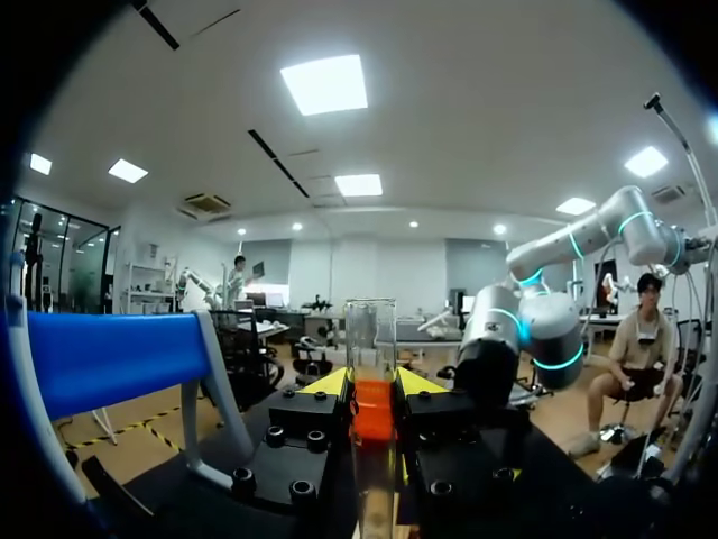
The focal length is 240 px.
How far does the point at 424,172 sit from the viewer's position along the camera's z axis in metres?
2.760

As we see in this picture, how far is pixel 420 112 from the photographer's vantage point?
1.689 m

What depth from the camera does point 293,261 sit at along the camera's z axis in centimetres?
558.9

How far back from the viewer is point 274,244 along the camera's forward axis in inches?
224.26

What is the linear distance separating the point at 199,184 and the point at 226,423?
3.710 m

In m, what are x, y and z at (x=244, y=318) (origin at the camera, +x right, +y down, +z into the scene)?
(-1.186, 0.345, 1.989)

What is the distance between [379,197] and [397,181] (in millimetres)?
594

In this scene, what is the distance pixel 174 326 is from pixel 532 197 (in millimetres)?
4169

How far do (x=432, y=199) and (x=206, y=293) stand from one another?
345.5cm

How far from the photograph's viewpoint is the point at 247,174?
262.3cm

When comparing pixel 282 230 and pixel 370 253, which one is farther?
pixel 370 253

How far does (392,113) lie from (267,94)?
109.5 cm

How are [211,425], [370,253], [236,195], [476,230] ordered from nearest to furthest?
[211,425]
[236,195]
[476,230]
[370,253]

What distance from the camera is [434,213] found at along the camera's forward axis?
3910 mm

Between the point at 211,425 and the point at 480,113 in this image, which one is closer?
the point at 211,425

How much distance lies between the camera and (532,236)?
462.5 cm

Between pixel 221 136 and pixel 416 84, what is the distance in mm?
1927

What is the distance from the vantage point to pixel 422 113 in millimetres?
1697

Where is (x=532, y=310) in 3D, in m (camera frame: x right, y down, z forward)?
(0.266, 0.048, 0.327)

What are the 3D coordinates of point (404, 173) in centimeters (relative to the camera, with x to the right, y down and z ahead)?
(43.0, -138.7, 282.5)

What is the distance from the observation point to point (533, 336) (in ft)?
1.011

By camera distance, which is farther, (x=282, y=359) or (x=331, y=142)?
(x=282, y=359)

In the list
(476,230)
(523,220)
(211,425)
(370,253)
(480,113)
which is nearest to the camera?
(211,425)
